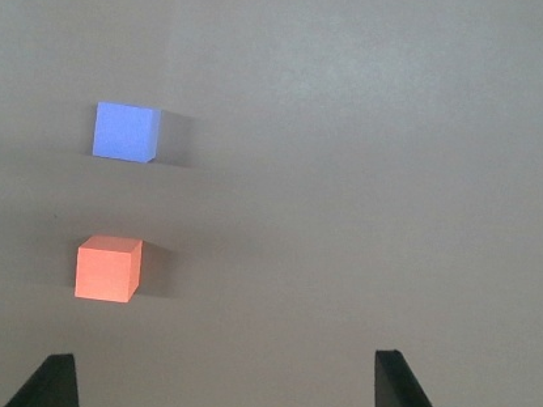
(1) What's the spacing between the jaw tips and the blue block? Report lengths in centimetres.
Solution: 43.0 cm.
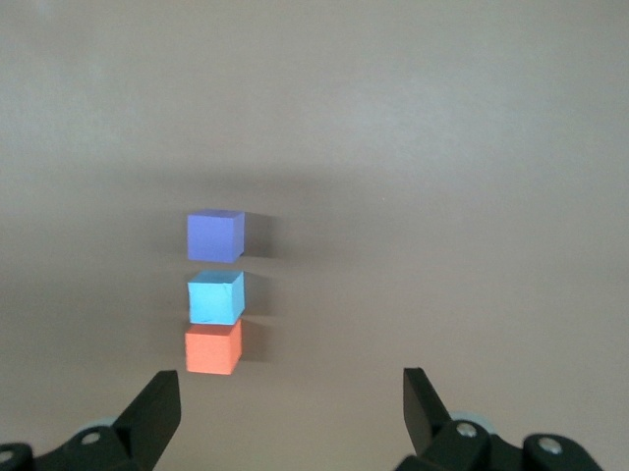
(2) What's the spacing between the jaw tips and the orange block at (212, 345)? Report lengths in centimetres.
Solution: 40.6 cm.
